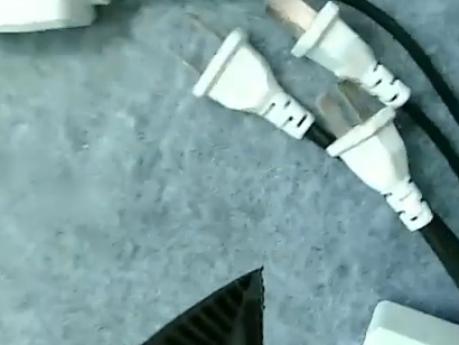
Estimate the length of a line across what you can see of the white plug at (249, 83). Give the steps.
Actual size: about 3.7 cm
Edges: (211, 58), (310, 124)
Apparent size = sqrt((310 - 211)^2 + (124 - 58)^2) = 119 px
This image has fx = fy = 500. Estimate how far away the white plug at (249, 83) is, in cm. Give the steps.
Depth = focal length * actual size / apparent size = 500 * 3.7 / 119 = 15.5 cm
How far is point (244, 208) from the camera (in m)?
0.18
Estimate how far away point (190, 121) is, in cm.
17.5
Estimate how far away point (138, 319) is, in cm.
20.0
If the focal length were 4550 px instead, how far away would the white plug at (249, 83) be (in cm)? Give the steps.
Depth = focal length * actual size / apparent size = 4550 * 3.7 / 119 = 141.5 cm
